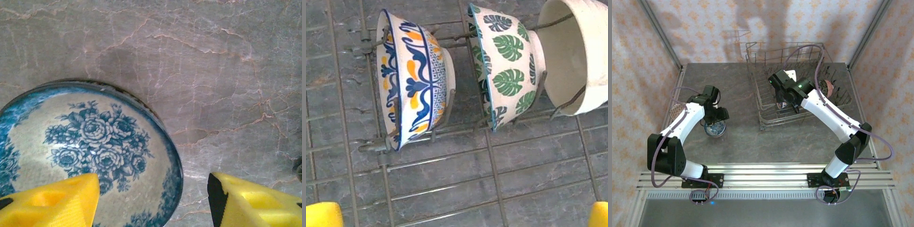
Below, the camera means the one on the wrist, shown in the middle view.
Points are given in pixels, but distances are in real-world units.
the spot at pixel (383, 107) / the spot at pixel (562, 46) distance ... 203 mm
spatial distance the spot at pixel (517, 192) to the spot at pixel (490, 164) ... 44 mm
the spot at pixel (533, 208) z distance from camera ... 354 mm
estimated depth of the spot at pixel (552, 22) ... 317 mm
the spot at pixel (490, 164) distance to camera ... 355 mm
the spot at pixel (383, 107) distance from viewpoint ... 324 mm
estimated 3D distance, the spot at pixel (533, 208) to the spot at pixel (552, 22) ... 207 mm
